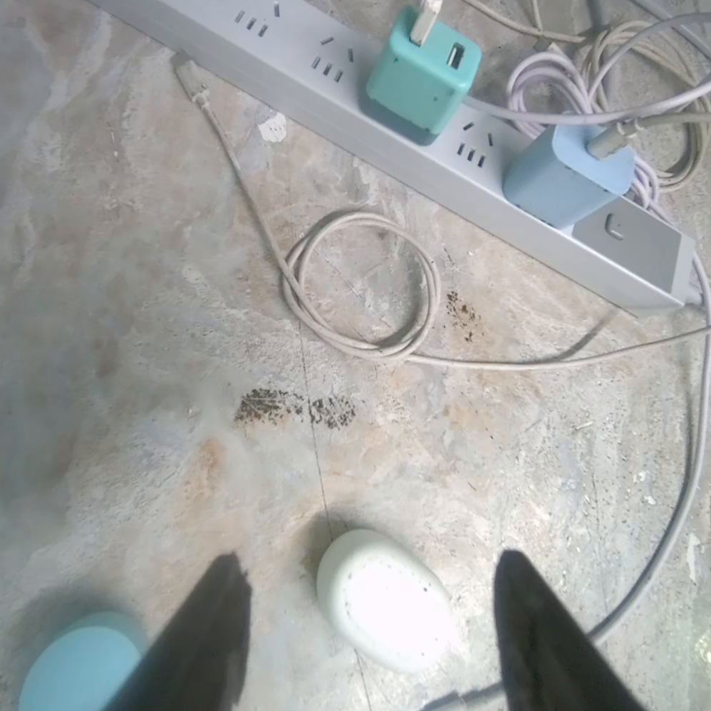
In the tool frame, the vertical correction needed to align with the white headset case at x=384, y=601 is 4 in down.
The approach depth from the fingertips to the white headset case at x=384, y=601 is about 2 in.
